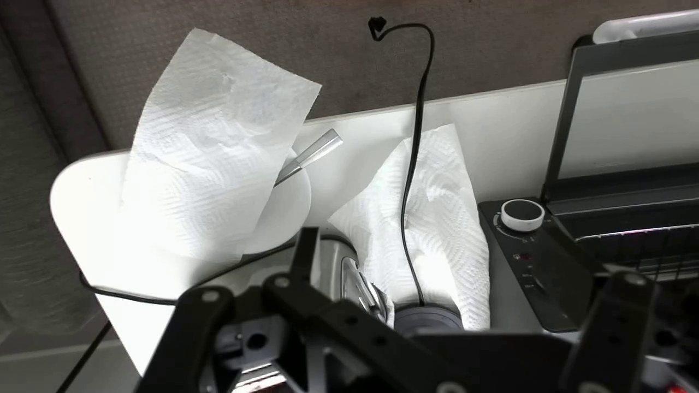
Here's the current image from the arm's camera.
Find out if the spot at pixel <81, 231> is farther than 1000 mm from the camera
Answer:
No.
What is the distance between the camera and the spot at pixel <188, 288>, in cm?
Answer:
54.5
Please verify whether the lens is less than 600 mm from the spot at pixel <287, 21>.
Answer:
No.
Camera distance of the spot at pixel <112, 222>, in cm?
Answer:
50.2
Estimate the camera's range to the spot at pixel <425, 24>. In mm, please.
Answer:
1134
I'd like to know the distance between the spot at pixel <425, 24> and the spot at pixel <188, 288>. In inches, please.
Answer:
37.6
